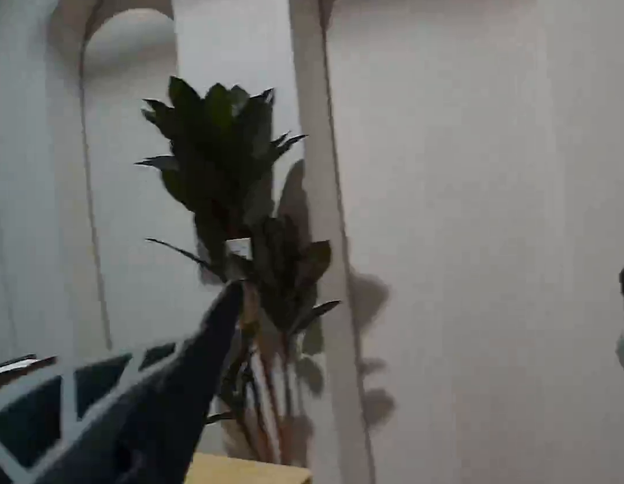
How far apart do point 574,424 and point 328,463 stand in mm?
804

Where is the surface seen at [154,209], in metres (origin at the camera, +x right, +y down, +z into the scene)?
(-0.658, -0.129, 2.446)

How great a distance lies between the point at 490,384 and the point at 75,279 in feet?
5.96

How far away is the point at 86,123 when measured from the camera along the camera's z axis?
2632mm

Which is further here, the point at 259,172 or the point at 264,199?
the point at 264,199

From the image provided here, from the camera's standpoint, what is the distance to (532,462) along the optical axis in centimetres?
172.3

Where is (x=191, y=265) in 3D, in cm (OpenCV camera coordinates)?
(-48.4, 10.1, 235.9)

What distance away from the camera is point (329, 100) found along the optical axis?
6.393 ft

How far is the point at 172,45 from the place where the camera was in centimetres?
230.2

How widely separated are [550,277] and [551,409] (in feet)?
1.37

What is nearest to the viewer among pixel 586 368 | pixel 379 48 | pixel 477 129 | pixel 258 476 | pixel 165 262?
pixel 258 476

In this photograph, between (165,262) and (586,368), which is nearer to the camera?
(586,368)

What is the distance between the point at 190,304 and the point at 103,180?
711 millimetres

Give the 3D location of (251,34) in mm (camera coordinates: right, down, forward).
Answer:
(-215, -678, 1860)

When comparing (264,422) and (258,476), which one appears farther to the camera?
(264,422)

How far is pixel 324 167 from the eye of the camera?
6.255 feet

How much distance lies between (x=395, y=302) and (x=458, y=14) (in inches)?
38.24

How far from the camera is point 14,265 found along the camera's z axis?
2709 mm

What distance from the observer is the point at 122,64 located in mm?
2471

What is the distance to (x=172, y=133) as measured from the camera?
165.6cm

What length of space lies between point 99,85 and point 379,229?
1.49m

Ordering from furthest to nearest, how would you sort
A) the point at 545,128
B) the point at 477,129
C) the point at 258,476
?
the point at 477,129
the point at 545,128
the point at 258,476

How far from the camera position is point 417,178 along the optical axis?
1813 millimetres
